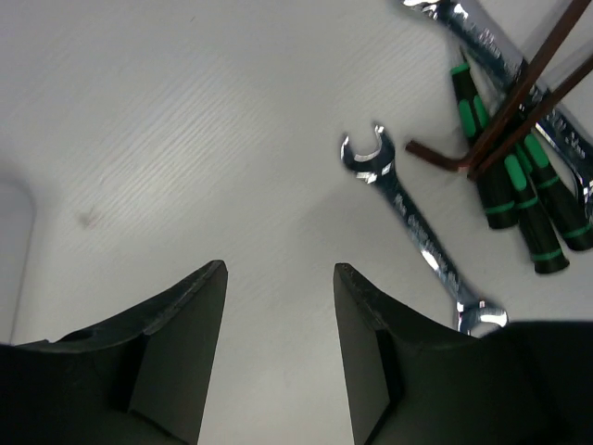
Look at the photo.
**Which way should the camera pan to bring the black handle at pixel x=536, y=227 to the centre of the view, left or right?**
right

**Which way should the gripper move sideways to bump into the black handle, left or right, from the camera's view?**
right

